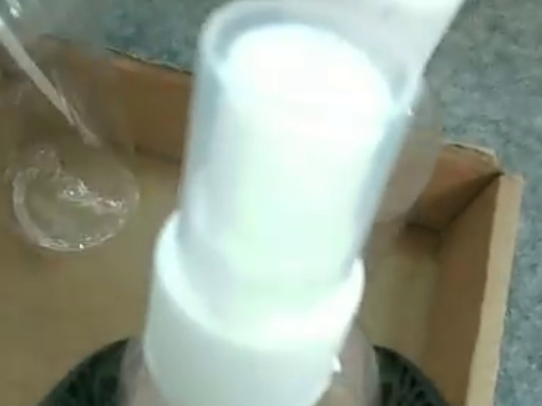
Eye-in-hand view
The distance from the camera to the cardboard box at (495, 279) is 6 inches.
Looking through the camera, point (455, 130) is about 9 inches away.
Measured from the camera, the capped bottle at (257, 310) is 3 inches away.
